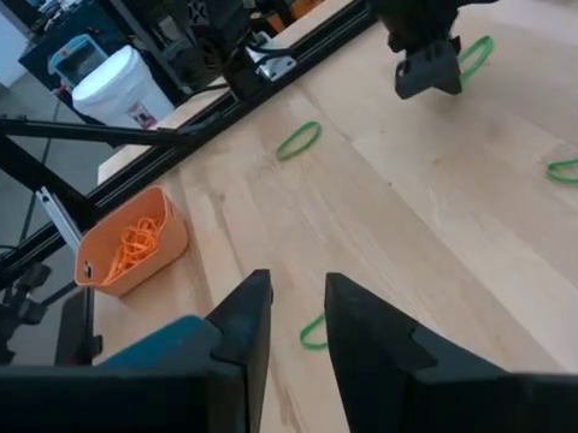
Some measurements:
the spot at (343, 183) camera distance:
457 millimeters
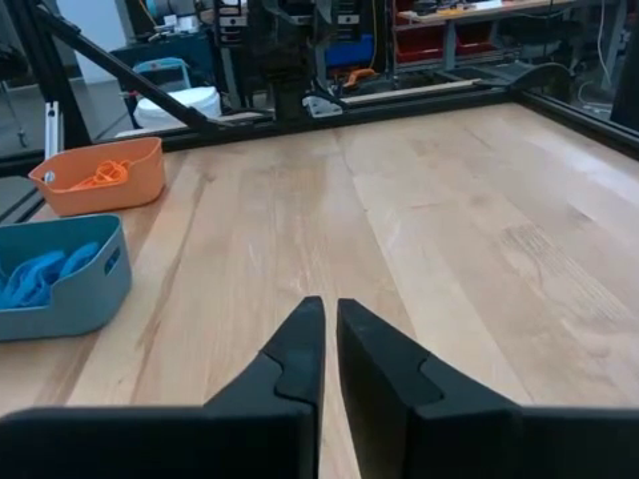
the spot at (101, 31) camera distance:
4214 millimeters
